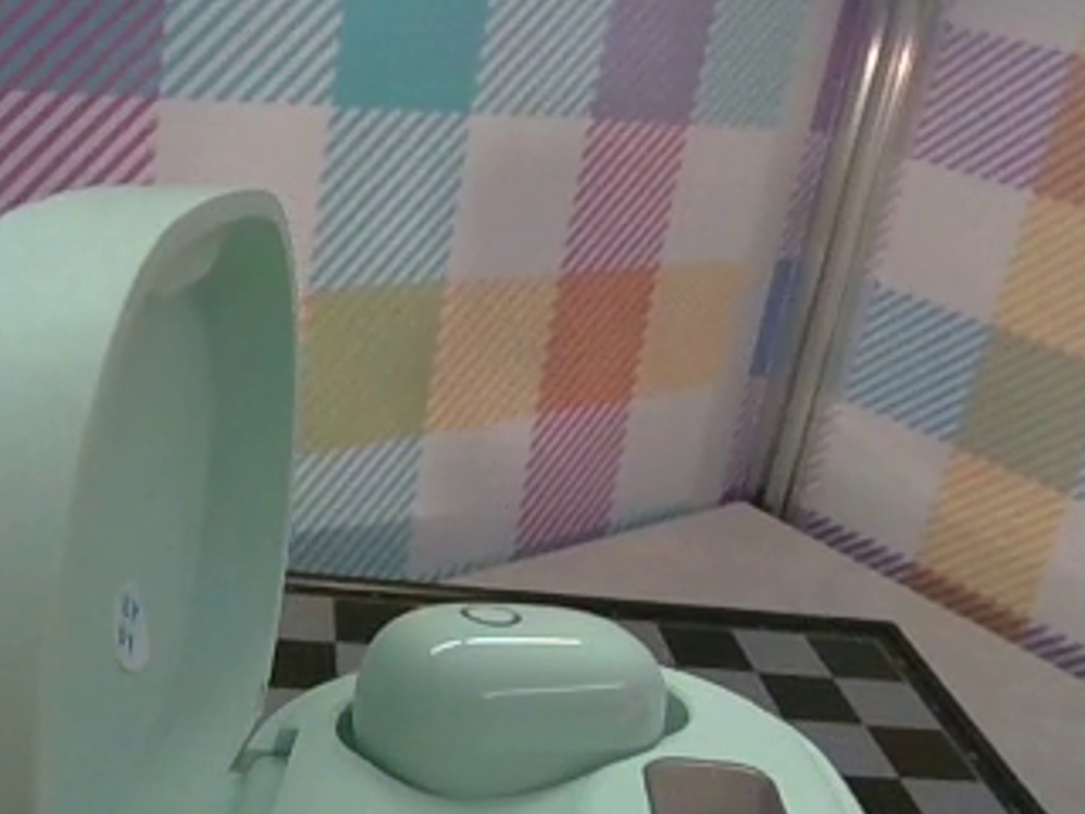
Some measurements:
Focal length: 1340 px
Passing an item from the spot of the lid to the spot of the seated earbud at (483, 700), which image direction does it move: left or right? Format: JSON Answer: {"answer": "right"}
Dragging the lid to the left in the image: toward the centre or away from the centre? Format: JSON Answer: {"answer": "away from the centre"}
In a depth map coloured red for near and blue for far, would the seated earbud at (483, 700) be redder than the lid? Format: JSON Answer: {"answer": "no"}
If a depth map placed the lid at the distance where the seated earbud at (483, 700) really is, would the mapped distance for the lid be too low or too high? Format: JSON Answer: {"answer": "too high"}
